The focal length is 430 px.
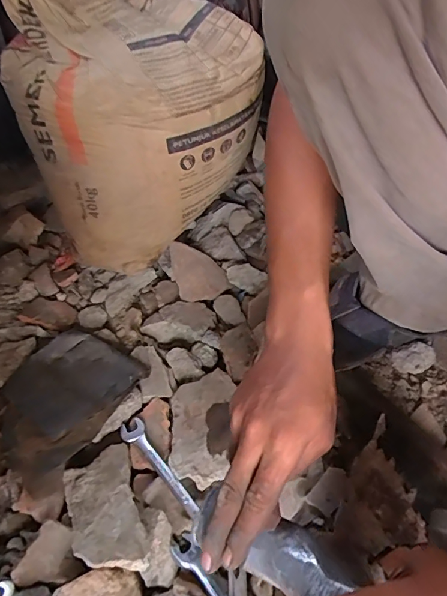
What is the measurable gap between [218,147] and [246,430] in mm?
328

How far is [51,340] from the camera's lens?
0.532m

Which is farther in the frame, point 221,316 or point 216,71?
point 221,316

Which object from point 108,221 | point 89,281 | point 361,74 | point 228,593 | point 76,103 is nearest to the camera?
point 361,74

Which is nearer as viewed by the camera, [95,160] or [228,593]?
[228,593]

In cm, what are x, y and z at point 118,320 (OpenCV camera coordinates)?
(-13.4, 2.7, 56.8)

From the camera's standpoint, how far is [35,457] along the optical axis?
44.9 centimetres

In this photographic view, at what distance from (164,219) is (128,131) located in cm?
11.2

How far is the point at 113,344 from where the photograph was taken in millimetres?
543

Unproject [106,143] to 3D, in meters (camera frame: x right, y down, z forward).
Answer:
(-0.124, -0.166, 0.460)

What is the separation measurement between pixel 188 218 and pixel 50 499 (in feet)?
1.107

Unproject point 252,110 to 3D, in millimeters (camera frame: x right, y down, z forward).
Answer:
(36, -229, 513)

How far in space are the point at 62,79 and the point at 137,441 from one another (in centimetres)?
38.8

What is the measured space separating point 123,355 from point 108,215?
0.539ft

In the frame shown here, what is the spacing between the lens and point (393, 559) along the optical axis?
0.390 m

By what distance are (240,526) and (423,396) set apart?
285 mm

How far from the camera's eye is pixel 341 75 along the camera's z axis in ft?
0.642

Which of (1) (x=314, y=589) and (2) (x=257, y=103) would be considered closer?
(1) (x=314, y=589)

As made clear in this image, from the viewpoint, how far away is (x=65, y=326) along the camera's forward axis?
1.819 ft

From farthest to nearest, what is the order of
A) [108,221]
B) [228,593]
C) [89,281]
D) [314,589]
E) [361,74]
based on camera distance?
[89,281]
[108,221]
[228,593]
[314,589]
[361,74]

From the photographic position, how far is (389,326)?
0.456 m

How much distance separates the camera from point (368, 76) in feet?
0.636

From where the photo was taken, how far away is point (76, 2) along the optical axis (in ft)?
1.723
